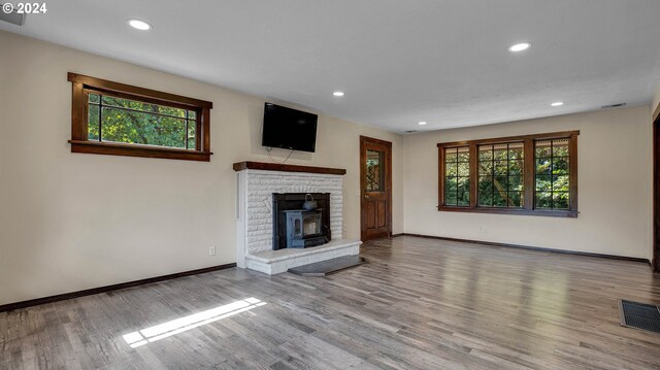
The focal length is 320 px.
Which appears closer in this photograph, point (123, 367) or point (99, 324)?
point (123, 367)

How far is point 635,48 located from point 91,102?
217 inches

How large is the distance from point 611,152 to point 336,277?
5073mm

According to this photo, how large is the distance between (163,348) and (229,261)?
2.31 meters

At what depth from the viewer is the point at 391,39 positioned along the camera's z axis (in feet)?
9.80

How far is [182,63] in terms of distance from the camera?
3.65 m

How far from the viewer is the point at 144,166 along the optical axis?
12.5ft

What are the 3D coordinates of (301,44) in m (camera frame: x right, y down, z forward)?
(-0.27, -1.36, 3.13)

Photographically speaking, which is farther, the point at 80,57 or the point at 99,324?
the point at 80,57

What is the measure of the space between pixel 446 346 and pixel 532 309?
4.27 feet

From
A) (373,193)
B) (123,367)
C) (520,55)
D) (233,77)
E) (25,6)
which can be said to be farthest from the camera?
(373,193)

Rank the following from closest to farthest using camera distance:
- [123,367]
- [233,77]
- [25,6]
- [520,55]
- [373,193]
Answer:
[123,367]
[25,6]
[520,55]
[233,77]
[373,193]

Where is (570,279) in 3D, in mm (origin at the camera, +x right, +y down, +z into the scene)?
(3048, 1201, 4102)

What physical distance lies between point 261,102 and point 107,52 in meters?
2.04

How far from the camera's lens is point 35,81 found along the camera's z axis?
122 inches

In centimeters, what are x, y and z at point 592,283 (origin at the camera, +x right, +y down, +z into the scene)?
(318, 120, 393)

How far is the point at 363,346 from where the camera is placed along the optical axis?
2.35m

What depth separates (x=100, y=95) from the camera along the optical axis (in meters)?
3.54

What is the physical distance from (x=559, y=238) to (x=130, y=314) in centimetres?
664

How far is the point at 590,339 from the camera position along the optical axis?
247 centimetres

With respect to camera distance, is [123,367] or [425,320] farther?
[425,320]

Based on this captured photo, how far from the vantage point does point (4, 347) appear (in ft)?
7.59

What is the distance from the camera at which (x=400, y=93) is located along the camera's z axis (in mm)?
4625
